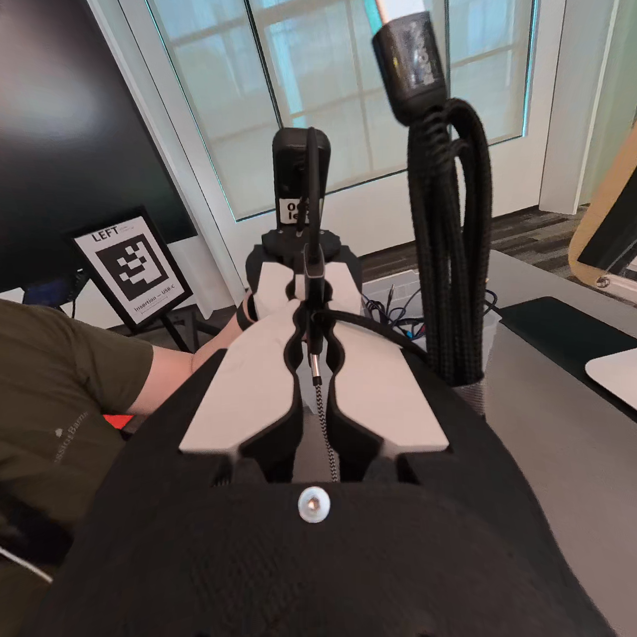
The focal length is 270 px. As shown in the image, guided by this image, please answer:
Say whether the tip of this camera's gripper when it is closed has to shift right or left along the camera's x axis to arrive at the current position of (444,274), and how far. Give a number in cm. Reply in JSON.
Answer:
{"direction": "right", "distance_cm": 3.9}

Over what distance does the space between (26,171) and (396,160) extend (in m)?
2.695

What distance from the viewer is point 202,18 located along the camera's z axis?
2.070 m

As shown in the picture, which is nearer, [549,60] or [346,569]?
[346,569]

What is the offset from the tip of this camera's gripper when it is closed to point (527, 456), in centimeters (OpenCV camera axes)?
(22.9, 15.7, 14.6)

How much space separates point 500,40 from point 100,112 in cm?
314.1

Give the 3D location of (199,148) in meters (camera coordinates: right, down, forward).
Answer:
(-1.075, -1.535, 2.408)

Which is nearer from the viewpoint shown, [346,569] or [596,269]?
[346,569]

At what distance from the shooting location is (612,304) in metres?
0.444

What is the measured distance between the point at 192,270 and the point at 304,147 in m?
2.788

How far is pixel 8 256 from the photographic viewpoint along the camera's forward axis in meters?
1.302

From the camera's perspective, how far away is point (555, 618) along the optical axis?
0.038m

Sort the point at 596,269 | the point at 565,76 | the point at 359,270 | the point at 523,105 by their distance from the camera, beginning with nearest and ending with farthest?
the point at 359,270 → the point at 596,269 → the point at 565,76 → the point at 523,105

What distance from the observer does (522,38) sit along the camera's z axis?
229.5cm

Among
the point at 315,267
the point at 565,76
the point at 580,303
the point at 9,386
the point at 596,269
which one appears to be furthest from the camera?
the point at 565,76

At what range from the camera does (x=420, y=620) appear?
3.8 centimetres

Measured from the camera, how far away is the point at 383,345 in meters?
0.097

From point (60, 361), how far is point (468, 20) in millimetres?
3516

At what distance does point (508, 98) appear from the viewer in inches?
97.87

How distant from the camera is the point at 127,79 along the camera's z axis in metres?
1.813

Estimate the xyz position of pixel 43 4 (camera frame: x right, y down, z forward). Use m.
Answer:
(-0.959, -1.094, 0.931)

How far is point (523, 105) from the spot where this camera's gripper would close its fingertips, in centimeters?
365.6

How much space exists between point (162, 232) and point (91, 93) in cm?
54.7

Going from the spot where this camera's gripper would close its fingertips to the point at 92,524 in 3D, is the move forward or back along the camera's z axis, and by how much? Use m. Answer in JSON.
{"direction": "back", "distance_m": 0.094}

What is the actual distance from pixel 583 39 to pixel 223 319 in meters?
3.771

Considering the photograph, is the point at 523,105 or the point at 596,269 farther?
the point at 523,105

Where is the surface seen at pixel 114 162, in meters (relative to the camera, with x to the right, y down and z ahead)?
(-0.888, -0.680, 1.167)
